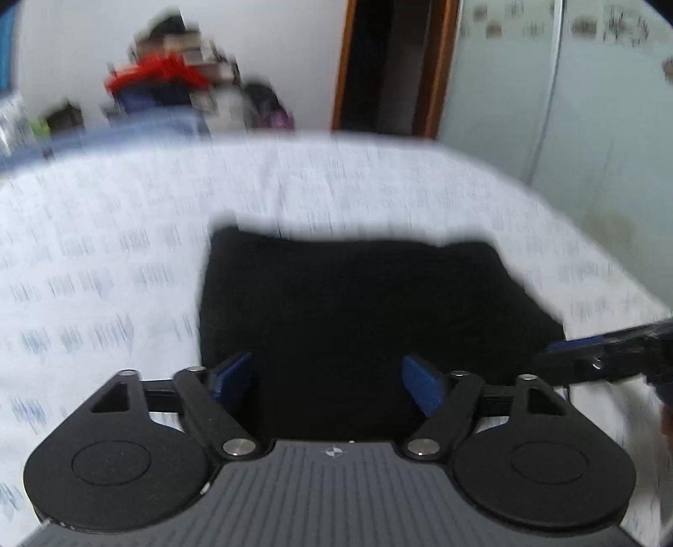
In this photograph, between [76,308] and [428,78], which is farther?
[428,78]

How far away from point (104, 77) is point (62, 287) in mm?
2793

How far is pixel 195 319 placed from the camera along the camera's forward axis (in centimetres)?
21.1

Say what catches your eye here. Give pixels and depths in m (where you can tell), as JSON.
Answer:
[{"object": "dark doorway", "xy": [387, 63], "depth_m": 3.062}, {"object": "black pants", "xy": [358, 311]}, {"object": "white patterned bed sheet", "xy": [105, 261], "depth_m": 0.253}]

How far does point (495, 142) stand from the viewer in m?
1.028

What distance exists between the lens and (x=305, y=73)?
82.95 inches

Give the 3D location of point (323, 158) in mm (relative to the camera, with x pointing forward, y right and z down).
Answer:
(567, -16, -233)

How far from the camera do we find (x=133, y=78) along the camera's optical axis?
1317 mm

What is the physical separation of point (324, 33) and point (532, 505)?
274.9 centimetres

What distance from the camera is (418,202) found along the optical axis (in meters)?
0.438

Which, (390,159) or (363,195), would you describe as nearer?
(363,195)

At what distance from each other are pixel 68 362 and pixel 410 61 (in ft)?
12.962

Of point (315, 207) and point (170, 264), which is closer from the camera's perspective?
point (170, 264)

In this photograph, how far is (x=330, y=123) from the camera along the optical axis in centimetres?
241.1

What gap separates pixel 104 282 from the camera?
0.229 metres

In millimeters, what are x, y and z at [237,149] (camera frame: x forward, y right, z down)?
(586, -195, -271)

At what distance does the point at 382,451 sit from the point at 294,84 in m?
2.647

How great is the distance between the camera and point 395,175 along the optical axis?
1.734ft
